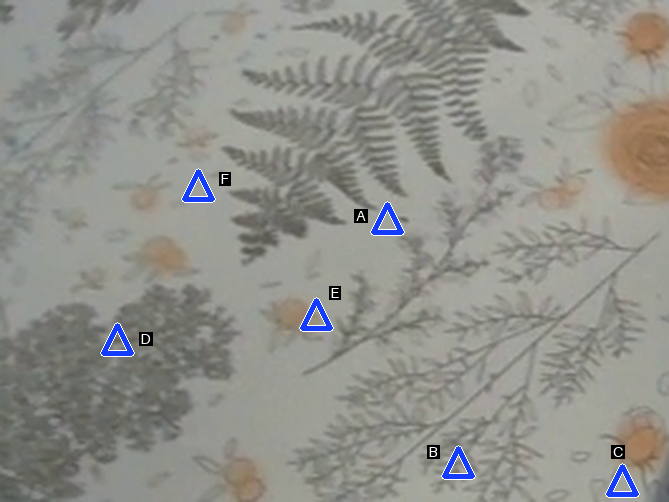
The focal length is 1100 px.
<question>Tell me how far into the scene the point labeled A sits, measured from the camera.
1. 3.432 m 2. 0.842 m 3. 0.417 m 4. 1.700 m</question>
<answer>3.</answer>
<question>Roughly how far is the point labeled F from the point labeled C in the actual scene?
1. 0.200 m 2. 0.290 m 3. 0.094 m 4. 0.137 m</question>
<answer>1.</answer>
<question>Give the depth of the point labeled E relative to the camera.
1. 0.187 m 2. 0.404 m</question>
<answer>2.</answer>
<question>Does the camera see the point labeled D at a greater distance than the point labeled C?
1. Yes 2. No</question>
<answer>1.</answer>
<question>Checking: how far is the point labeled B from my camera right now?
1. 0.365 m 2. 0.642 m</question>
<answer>1.</answer>
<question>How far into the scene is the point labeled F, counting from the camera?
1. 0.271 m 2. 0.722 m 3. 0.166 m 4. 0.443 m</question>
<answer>4.</answer>
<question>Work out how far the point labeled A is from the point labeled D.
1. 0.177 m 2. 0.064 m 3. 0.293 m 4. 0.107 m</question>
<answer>4.</answer>
